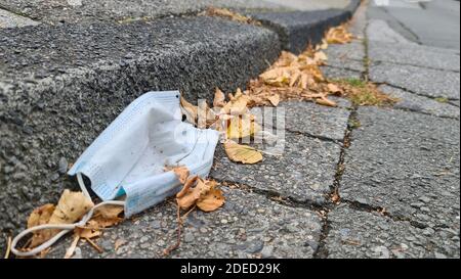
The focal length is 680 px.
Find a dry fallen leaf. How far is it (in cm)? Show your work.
Pixel: (59, 215)
Opposite edges: (29, 245), (85, 196)
Size in pixels = √((85 - 29)² + (245 - 196)²) = 74 px
True size ≈ 8.0 cm
Distance = focal length · true size / size in pixels = 680 · 8.0 / 74 = 73.5 cm
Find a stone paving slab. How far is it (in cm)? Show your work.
Pixel: (213, 232)
Opposite edges: (53, 248), (320, 224)
Size in pixels = √((320 - 53)² + (248 - 224)²) = 268 px
True size ≈ 29.3 cm
Distance = focal length · true size / size in pixels = 680 · 29.3 / 268 = 74.3 cm
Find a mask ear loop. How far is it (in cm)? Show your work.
Pixel: (59, 226)
Opposite edges: (14, 253), (124, 201)
Size in pixels = √((124 - 14)² + (253 - 201)²) = 122 px
True size ≈ 12.8 cm
Distance = focal length · true size / size in pixels = 680 · 12.8 / 122 = 71.3 cm
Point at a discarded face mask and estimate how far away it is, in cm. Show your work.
Pixel: (138, 158)
Opposite edges: (11, 250), (190, 124)
Size in pixels = √((190 - 11)² + (250 - 124)²) = 219 px
True size ≈ 26.2 cm
Distance = focal length · true size / size in pixels = 680 · 26.2 / 219 = 81.4 cm
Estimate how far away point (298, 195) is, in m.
0.831
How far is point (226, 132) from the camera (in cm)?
97.4
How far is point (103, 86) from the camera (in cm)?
78.4
